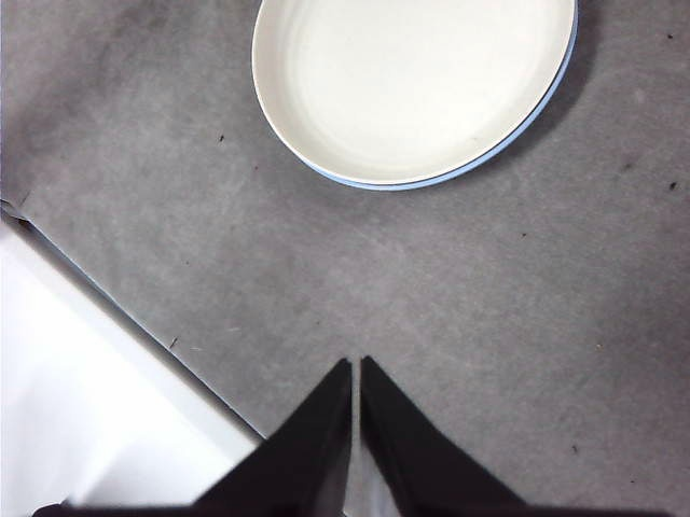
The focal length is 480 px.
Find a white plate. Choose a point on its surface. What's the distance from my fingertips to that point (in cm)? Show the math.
Where the fingertips would meet: at (357, 373), depth ≈ 12.3 cm
White plate: at (391, 94), depth ≈ 32.7 cm
Ahead = object depth − fingertip depth = 32.7 − 12.3 = 20.4 cm
Right of the fingertips ≈ 2.5 cm
Down from the fingertips ≈ -13.9 cm
Total distance = √(ahead² + right² + down²) = √(20.4² + 2.5² + (-13.9)²) = 24.8 cm
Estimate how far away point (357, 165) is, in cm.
31.6
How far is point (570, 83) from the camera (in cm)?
29.0
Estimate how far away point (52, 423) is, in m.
0.375
